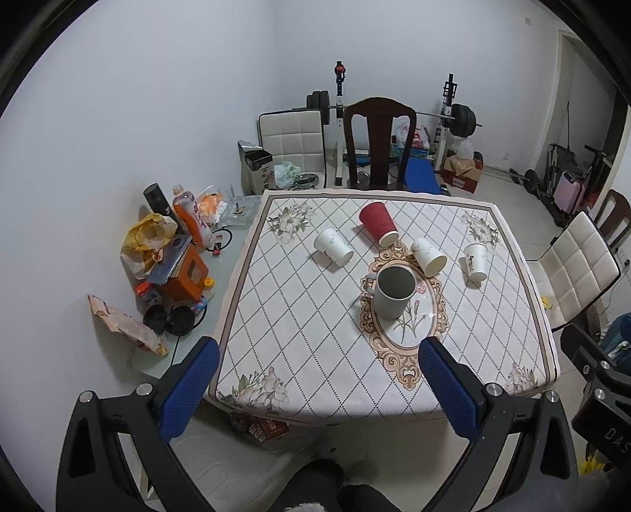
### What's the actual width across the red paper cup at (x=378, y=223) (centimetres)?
Close to 8.1 centimetres.

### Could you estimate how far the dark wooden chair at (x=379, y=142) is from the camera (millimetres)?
Close to 1225 millimetres.

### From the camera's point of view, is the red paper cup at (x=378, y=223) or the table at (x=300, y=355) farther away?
My answer is the red paper cup.

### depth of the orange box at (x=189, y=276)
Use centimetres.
Its depth is about 55.6 centimetres.

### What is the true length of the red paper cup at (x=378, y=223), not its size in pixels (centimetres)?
It's 13.4 centimetres long.

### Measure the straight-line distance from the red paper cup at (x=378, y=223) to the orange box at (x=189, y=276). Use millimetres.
That's roughly 515 millimetres.

